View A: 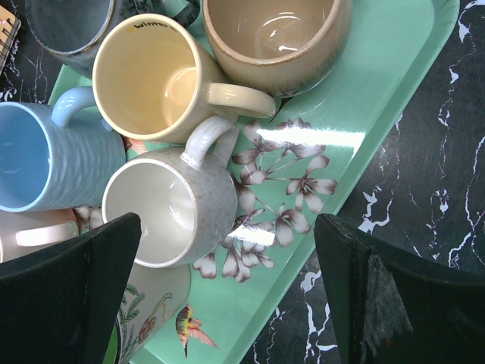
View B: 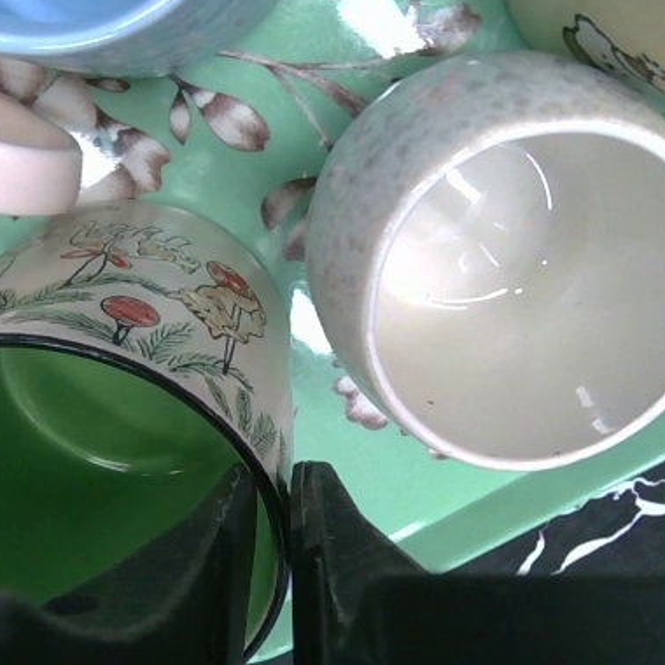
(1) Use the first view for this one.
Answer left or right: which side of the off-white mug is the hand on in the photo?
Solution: right
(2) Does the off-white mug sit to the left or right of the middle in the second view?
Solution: right
